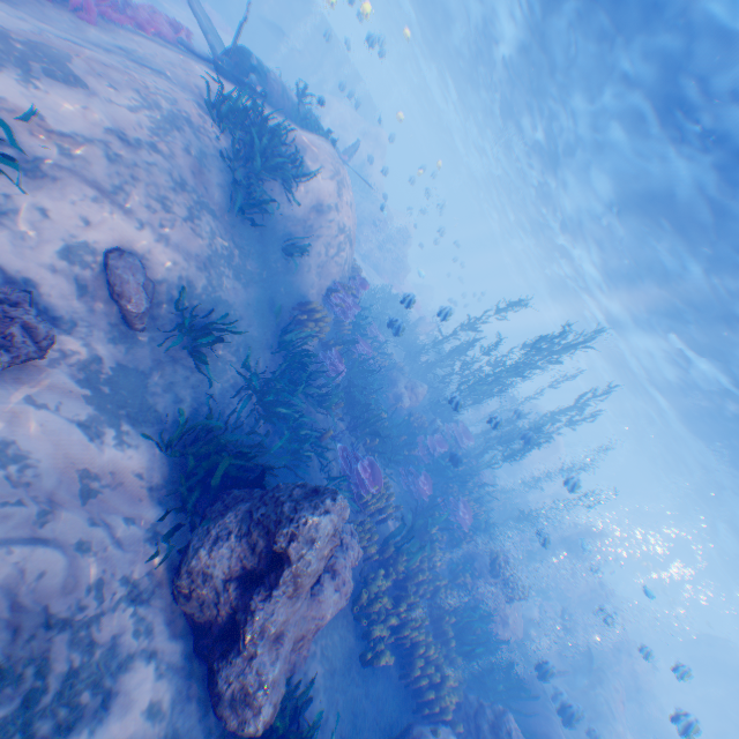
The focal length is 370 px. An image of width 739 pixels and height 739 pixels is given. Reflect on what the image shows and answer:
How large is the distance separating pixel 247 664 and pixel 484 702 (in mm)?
7085

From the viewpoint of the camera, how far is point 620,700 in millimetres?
15297

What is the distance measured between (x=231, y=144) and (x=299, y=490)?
8350mm

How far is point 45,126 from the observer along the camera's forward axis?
17.8 feet

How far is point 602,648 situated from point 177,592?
25179mm

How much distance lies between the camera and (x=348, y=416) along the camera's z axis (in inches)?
469

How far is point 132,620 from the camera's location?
4.05 meters

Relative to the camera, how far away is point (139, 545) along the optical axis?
4.61 metres

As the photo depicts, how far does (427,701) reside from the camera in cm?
758

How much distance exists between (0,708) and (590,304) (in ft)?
116

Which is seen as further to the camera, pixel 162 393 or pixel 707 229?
pixel 707 229

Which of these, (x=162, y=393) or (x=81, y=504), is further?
(x=162, y=393)

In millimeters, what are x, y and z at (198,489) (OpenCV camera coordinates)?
(-2476, 1726, 5336)

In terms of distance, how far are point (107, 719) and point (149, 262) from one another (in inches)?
240

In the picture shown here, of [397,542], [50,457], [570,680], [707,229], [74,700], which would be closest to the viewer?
[74,700]

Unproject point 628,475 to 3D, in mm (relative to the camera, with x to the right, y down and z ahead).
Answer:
(41414, 16879, 59031)

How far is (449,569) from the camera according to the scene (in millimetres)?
12055

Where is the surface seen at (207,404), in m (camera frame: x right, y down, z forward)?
(-2.99, 0.65, 6.80)

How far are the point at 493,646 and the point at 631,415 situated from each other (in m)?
37.2

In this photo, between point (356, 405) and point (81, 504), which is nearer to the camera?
point (81, 504)

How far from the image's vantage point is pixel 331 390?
10.5m

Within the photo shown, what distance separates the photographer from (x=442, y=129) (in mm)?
47656

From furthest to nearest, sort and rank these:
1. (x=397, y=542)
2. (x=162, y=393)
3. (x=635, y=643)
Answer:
(x=635, y=643), (x=397, y=542), (x=162, y=393)
